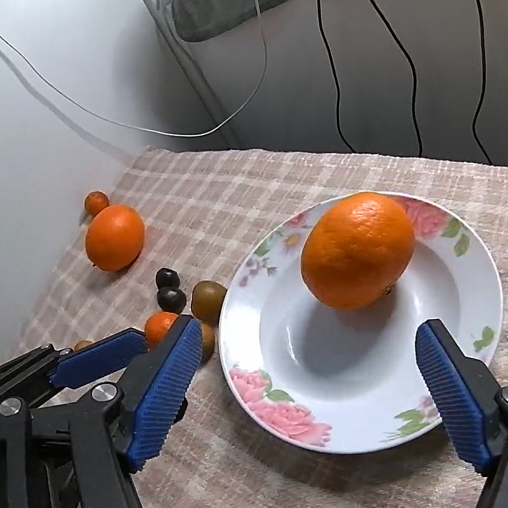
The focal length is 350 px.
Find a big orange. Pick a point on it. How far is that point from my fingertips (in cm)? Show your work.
Where the fingertips would meet: at (309, 328), depth ≈ 12.9 cm
Big orange: at (355, 252), depth ≈ 18.3 cm
Forward = object depth - fingertip depth = 18.3 - 12.9 = 5.4 cm
Right of the fingertips ≈ 2.5 cm
Down from the fingertips ≈ -2.5 cm
Total distance = √(forward² + right² + down²) = √(5.4² + 2.5² + (-2.5)²) = 6.5 cm
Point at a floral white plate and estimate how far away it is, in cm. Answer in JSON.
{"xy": [327, 379], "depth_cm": 20.7}
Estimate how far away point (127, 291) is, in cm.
33.2
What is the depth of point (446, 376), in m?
0.086
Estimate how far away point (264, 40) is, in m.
0.439
